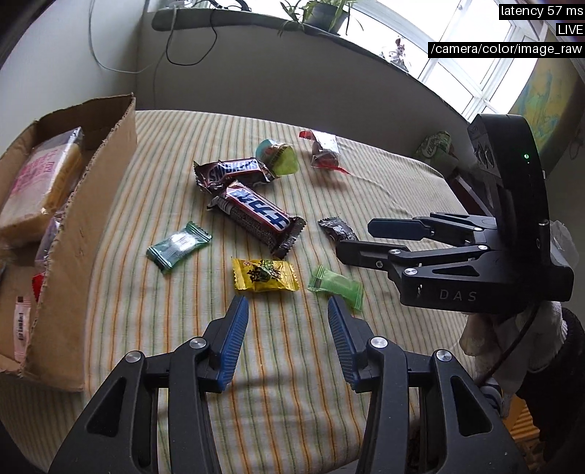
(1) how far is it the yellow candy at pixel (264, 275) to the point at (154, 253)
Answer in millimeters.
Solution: approximately 80mm
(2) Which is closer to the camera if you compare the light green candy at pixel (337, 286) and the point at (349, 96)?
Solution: the light green candy at pixel (337, 286)
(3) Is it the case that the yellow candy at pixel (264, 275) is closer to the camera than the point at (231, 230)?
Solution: yes
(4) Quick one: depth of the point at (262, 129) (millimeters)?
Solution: approximately 291mm
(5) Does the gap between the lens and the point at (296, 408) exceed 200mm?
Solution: no
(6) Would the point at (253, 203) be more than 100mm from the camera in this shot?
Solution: yes
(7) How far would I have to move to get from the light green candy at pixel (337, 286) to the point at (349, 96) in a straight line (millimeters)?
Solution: approximately 714mm
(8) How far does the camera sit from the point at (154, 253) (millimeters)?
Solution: approximately 137mm
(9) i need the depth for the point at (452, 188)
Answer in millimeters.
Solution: approximately 748mm
